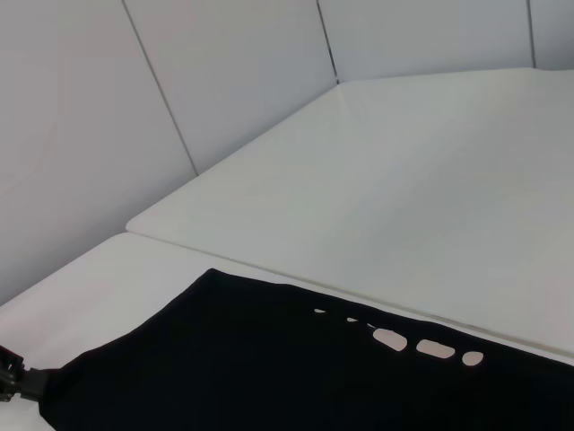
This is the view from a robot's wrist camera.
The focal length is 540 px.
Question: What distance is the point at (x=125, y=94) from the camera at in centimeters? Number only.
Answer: 83.8

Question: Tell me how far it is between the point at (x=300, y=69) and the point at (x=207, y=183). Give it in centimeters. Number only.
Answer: 34.3

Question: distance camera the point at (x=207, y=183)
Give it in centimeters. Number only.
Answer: 87.9

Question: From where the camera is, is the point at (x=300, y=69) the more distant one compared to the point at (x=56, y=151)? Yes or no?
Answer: yes

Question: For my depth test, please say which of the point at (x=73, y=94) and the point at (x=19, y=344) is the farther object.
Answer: point at (x=73, y=94)

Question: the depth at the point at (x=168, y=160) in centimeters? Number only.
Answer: 90.7

